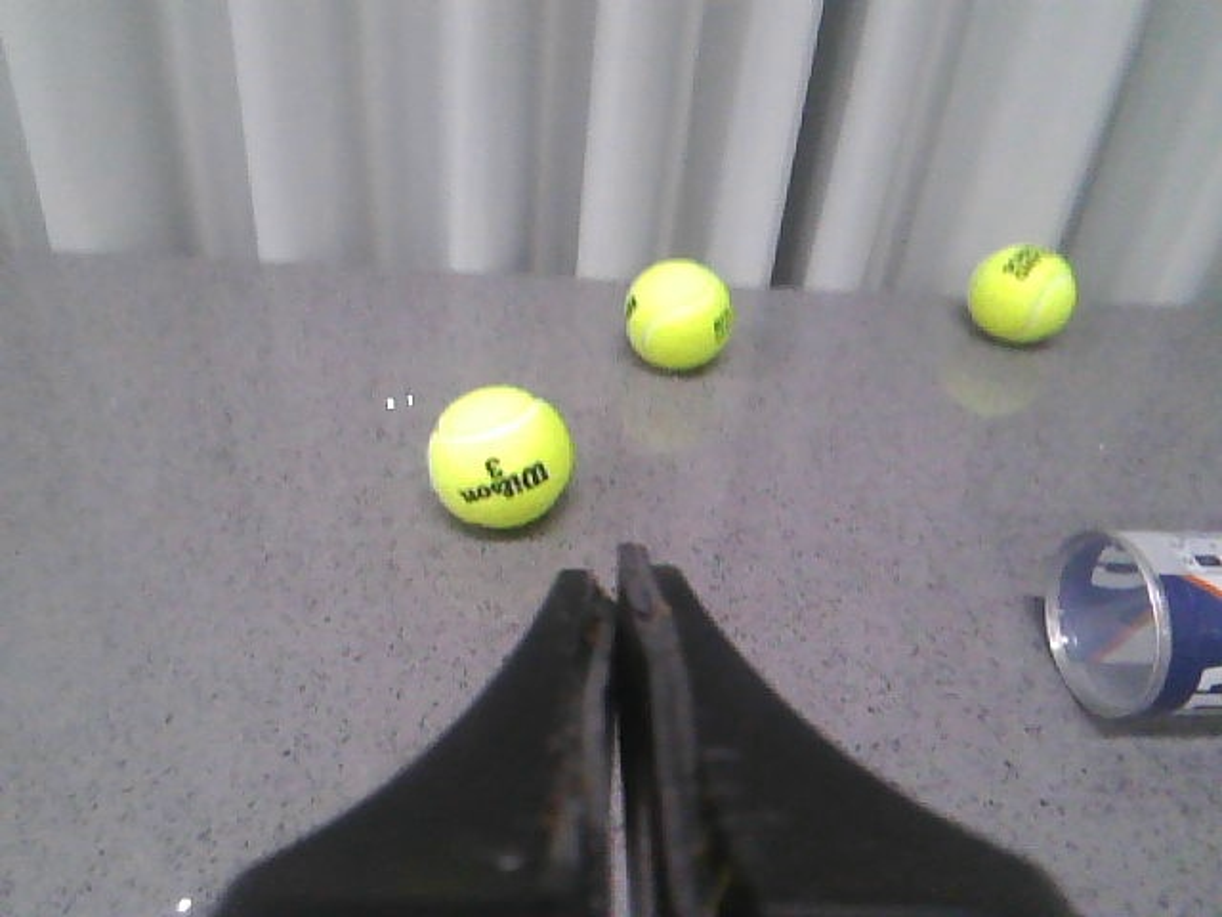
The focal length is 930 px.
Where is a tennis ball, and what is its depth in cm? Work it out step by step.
Position in the image: (503, 457)
Edges: (428, 457), (573, 457)
Span in the image = 573 − 428 = 145 px
True span ≈ 6.7 cm
Depth = focal length × true span / span in the image = 930 × 6.7 / 145 = 43.0 cm
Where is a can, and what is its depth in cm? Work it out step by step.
Position in the image: (1135, 673)
Edges: (1133, 532), (1133, 715)
Span in the image = 715 − 532 = 183 px
True span ≈ 7.1 cm
Depth = focal length × true span / span in the image = 930 × 7.1 / 183 = 36.1 cm
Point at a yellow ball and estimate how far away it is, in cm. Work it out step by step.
Position in the image: (1020, 291)
Edges: (1022, 245), (1022, 342)
Span in the image = 342 − 245 = 97 px
True span ≈ 6.5 cm
Depth = focal length × true span / span in the image = 930 × 6.5 / 97 = 62.3 cm
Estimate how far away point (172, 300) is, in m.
0.61
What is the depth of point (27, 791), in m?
0.33
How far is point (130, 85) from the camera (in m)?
0.61
